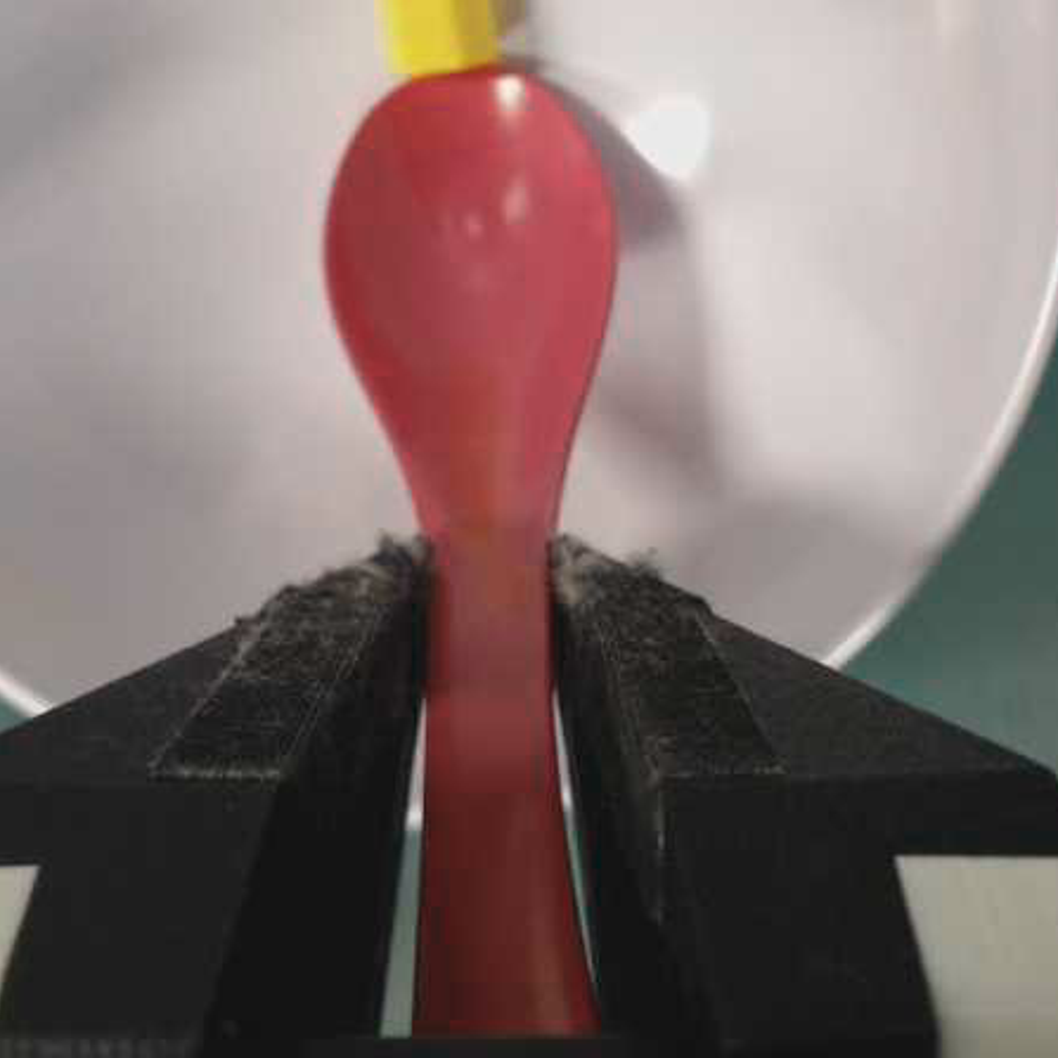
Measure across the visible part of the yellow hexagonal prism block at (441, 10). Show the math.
Physical size ≈ 1.4 cm
Edge pixels: (382, 20), (490, 3)
Size in the image = √((490 - 382)² + (20 - 3)²) = 109 px
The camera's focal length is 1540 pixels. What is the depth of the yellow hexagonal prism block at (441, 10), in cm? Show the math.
Distance = focal length · physical size / size in the image = 1540 · 1.4 / 109 = 19.8 cm
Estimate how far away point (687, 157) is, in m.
0.200
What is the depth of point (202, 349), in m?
0.216
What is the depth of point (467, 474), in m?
0.170
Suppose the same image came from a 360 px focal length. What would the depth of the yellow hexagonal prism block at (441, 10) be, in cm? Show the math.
Distance = focal length · physical size / size in the image = 360 · 1.4 / 109 = 4.6 cm
